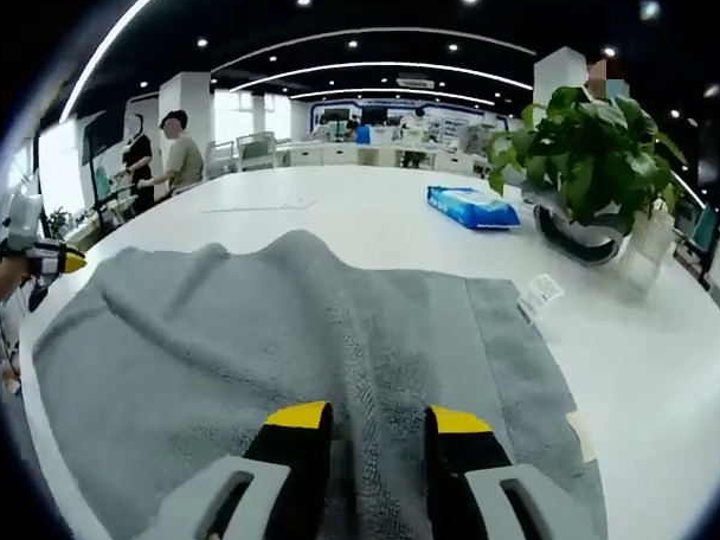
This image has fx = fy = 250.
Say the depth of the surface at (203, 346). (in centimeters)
15.5 cm
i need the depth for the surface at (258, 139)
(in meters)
2.232 m
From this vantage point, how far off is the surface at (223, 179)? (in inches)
37.7 in
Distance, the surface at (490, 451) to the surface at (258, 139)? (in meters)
2.846 m
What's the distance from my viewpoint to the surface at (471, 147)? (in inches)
103.2 in
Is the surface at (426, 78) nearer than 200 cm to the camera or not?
No
